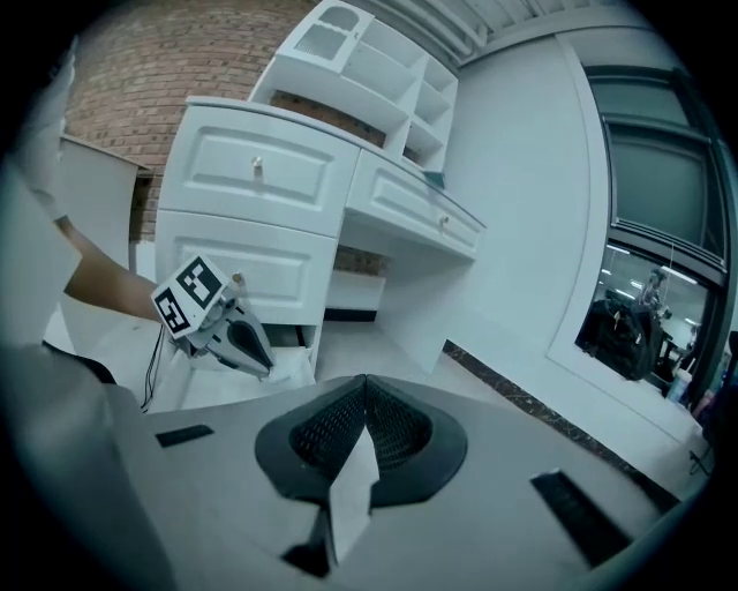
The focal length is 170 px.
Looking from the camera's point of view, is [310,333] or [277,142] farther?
[310,333]

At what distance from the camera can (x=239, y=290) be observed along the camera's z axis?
0.315 m

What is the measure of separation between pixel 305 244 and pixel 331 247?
0.059 meters

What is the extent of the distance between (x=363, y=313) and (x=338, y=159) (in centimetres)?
104.0

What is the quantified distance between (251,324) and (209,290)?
94 mm

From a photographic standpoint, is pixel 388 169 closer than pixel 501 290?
Yes

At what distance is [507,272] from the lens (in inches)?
31.20

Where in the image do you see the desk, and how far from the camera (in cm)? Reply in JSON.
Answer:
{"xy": [254, 173], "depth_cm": 26.1}

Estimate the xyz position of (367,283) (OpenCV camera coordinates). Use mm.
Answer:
(-5, -64, 1200)

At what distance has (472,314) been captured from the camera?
0.948m

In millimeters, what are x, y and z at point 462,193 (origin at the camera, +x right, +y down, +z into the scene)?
(660, -690, 1035)

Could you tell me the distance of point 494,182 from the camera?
0.841 metres

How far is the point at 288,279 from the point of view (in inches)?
14.20

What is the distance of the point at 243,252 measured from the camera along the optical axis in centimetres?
30.0

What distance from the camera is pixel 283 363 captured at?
436 millimetres

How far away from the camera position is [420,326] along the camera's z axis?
91.4 cm

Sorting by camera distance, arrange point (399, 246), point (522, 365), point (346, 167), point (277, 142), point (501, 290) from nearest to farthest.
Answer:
1. point (277, 142)
2. point (346, 167)
3. point (522, 365)
4. point (501, 290)
5. point (399, 246)

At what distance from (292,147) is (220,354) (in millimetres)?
385
